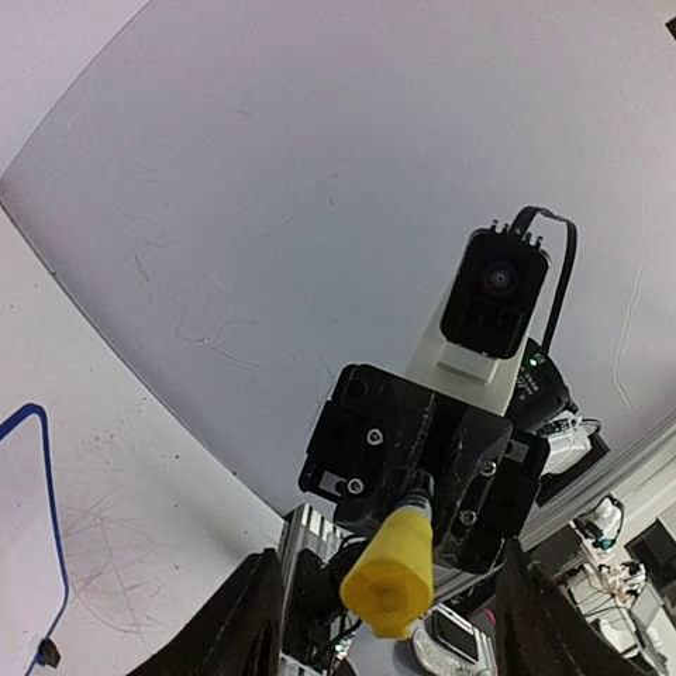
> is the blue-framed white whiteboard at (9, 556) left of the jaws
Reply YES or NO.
YES
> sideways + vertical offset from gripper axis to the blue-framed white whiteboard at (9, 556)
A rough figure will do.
Shift 0.24 m left and 0.13 m down.
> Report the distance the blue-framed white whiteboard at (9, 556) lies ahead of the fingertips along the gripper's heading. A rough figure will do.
Around 0.07 m to go.
